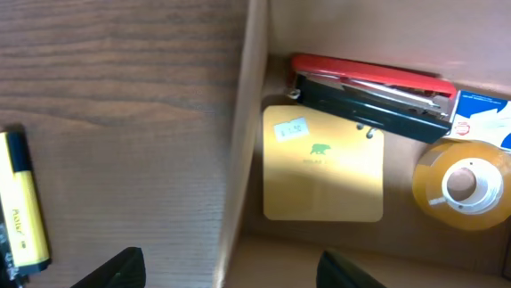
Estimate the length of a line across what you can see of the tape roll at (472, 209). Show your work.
Physical size ≈ 5.4 cm
Edges: (462, 143), (462, 228)
Size in pixels = 228 - 143 = 85 px
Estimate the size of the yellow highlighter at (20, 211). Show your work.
Physical size ≈ 11.4 cm
Edges: (4, 132), (33, 272)
Size in pixels = √((33 - 4)² + (272 - 132)²) = 143 px
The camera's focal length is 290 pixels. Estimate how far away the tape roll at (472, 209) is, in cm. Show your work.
Depth = focal length · physical size / size in pixels = 290 · 5.4 / 85 = 18.4 cm
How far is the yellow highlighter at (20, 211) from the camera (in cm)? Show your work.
Depth = focal length · physical size / size in pixels = 290 · 11.4 / 143 = 23.1 cm
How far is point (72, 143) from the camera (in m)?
0.23
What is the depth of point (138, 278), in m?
0.09
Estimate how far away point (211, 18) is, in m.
0.21
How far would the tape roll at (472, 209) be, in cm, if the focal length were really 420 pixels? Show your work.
Depth = focal length · physical size / size in pixels = 420 · 5.4 / 85 = 26.7 cm
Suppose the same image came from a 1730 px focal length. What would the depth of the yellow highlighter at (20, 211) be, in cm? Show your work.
Depth = focal length · physical size / size in pixels = 1730 · 11.4 / 143 = 137.9 cm
